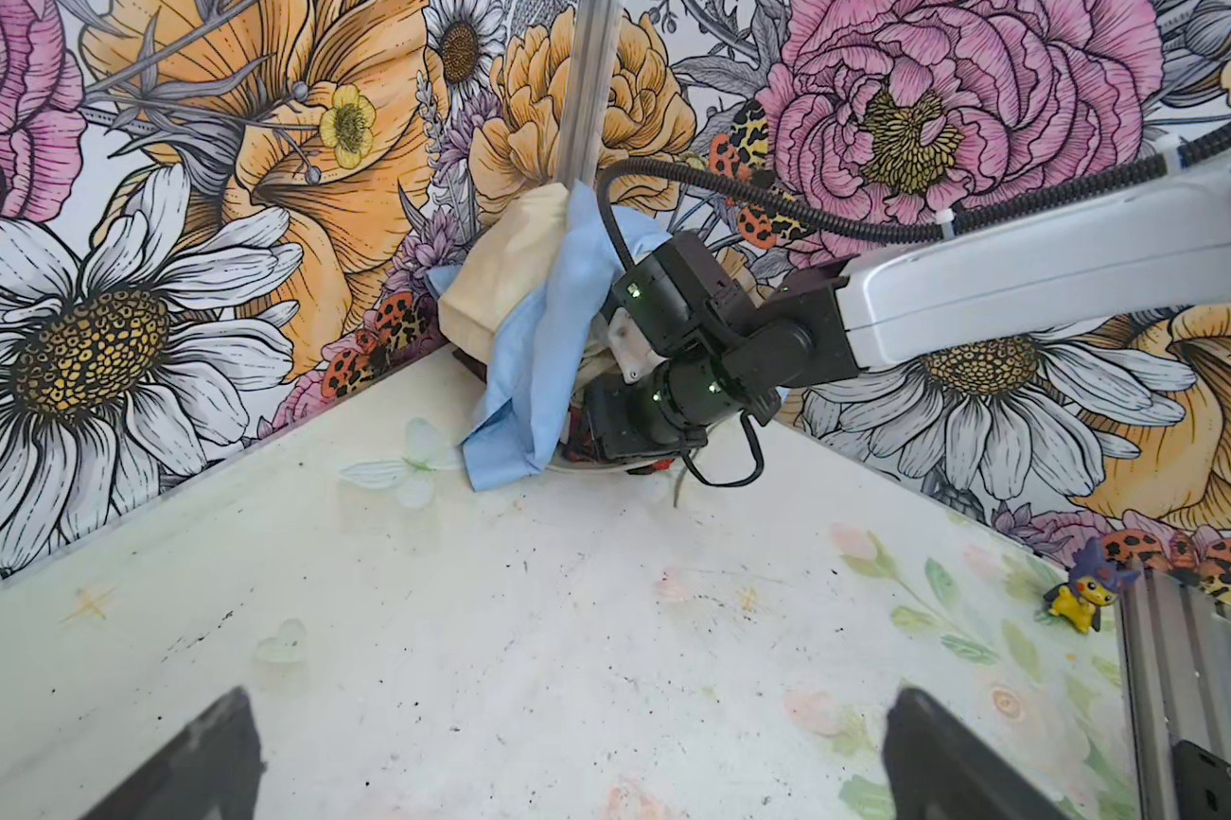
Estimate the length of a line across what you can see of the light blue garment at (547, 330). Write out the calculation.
Actual span ≈ 26.1 cm
Edge pixels: (489, 488), (596, 200)
Span in pixels = sqrt((596 - 489)^2 + (488 - 200)^2) = 307 px
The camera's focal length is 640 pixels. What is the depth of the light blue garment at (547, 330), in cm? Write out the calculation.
Depth = focal length * actual span / span in pixels = 640 * 26.1 / 307 = 54.4 cm
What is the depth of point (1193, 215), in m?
0.282
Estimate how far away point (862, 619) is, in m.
0.536
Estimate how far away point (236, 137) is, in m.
0.477
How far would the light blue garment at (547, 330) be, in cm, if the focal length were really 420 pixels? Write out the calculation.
Depth = focal length * actual span / span in pixels = 420 * 26.1 / 307 = 35.7 cm
